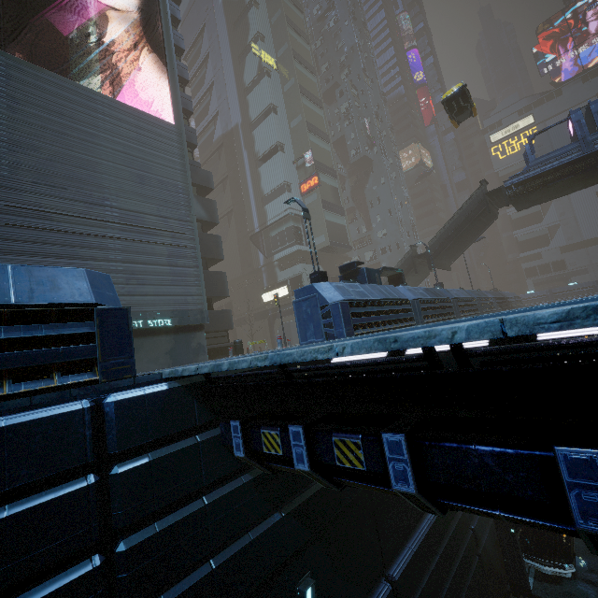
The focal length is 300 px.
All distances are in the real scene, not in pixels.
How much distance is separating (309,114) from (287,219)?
16.8 metres

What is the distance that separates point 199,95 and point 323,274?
194 ft

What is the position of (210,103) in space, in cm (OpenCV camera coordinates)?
(-1557, -3451, 5272)

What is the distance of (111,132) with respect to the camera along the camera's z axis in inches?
642

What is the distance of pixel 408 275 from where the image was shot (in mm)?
28531

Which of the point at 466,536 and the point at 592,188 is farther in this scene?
the point at 592,188

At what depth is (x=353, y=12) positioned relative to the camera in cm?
5869

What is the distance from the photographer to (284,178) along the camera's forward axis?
40.3 meters

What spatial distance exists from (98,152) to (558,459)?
66.3 ft

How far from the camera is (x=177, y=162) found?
18.9 meters

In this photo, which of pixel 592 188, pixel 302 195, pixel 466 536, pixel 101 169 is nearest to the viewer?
pixel 466 536

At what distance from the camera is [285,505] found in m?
5.93

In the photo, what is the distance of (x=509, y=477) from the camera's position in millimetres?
2354

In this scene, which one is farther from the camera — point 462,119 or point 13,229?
point 462,119

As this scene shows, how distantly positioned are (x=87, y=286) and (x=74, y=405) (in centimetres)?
197

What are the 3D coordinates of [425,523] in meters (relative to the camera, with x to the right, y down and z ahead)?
(4.03, 7.15, 9.52)

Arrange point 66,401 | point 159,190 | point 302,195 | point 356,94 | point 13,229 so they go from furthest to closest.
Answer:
point 356,94, point 302,195, point 159,190, point 13,229, point 66,401

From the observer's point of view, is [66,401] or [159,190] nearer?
[66,401]

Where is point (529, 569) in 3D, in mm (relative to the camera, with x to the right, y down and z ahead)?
(10857, 12750, 14094)

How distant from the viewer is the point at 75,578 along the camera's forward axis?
138 inches

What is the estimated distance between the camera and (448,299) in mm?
17484

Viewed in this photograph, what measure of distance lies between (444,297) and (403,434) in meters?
16.2

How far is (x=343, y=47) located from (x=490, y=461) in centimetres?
7519
